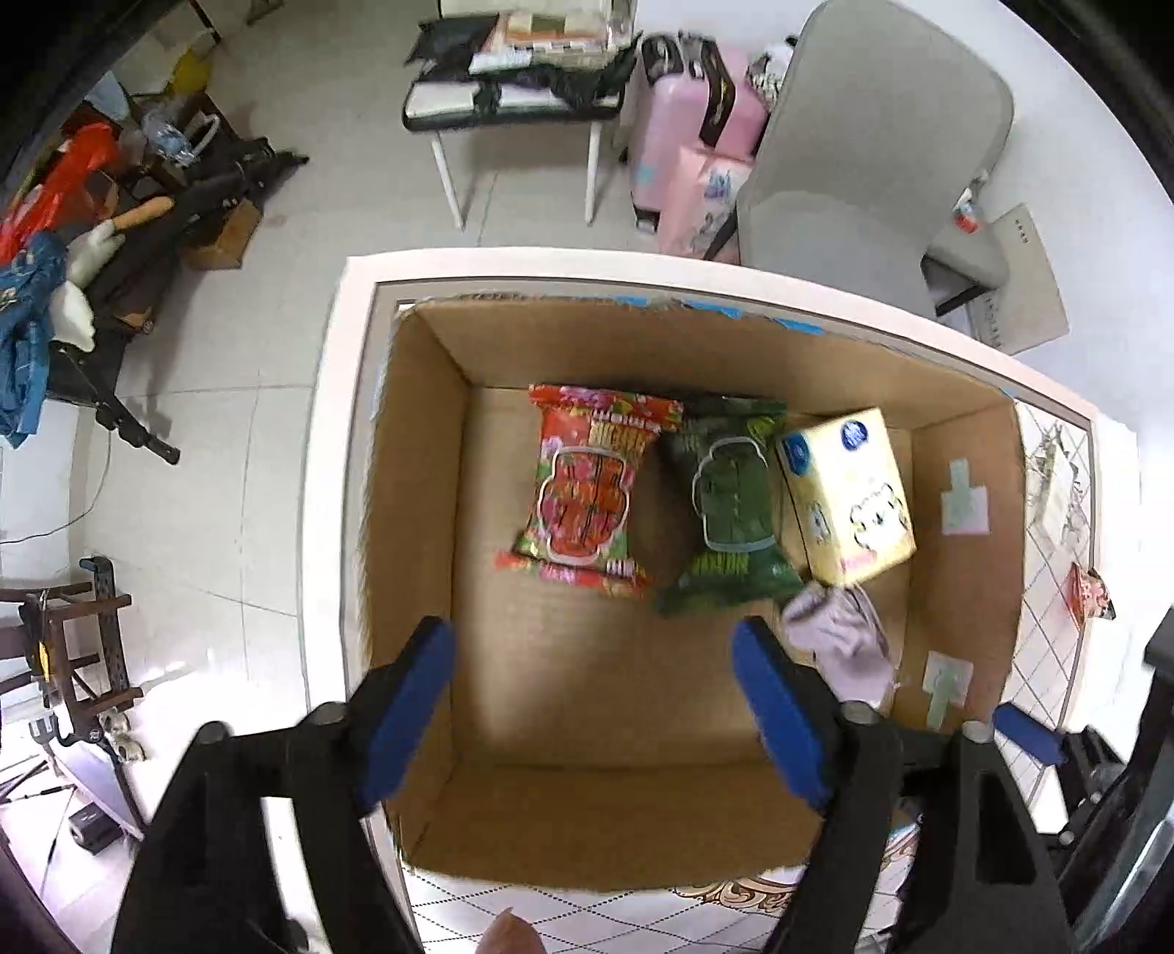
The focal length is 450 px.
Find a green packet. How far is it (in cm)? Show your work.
Pixel: (719, 452)
Edge pixels: (710, 396), (731, 605)
Size in the image = √((731 − 710)² + (605 − 396)²) = 210 px
Real size ≈ 11.9 cm
Distance = focal length × real size / size in the image = 450 × 11.9 / 210 = 25.5 cm
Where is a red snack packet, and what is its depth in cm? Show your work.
Pixel: (596, 435)
Edge pixels: (571, 583), (608, 390)
Size in the image = √((608 − 571)² + (583 − 390)²) = 197 px
Real size ≈ 10.4 cm
Distance = focal length × real size / size in the image = 450 × 10.4 / 197 = 23.8 cm
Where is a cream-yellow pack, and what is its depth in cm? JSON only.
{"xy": [845, 488], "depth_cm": 22.2}
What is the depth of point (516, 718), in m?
0.253
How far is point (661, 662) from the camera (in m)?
0.262
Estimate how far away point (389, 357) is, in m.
0.156
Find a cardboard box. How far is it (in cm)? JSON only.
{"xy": [593, 750], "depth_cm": 25.4}
